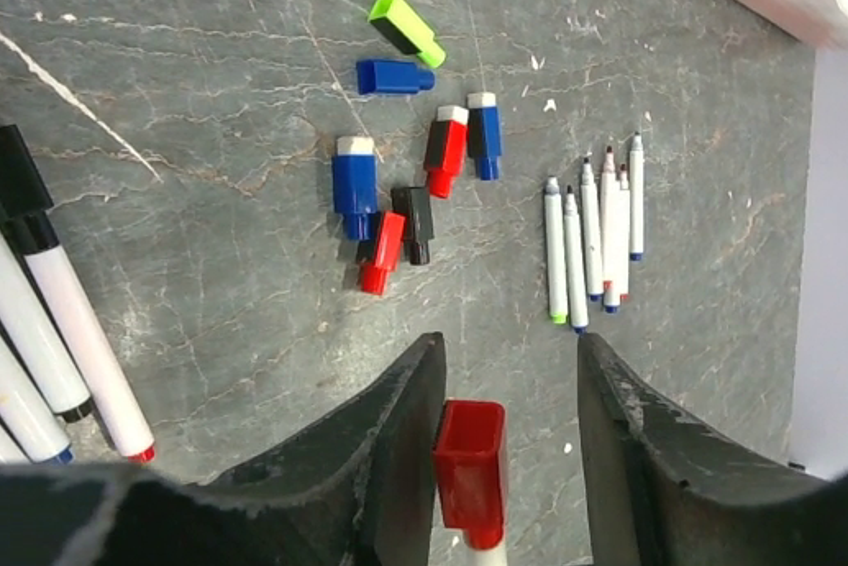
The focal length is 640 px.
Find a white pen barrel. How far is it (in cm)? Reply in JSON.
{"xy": [58, 283], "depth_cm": 17.4}
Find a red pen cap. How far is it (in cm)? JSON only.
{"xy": [469, 440], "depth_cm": 11.6}
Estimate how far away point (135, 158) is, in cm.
19.5
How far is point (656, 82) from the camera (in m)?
0.45
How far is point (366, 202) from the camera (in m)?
0.25
